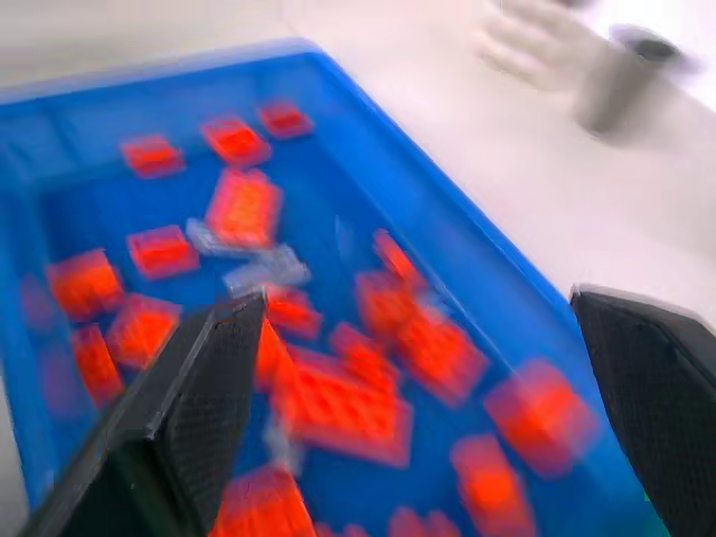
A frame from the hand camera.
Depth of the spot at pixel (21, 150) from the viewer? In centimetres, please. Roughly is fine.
approximately 26 cm
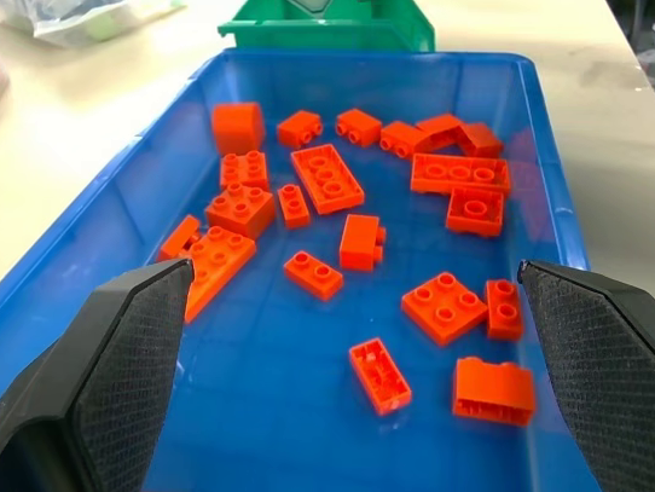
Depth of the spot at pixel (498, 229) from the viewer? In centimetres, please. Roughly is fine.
approximately 26 cm
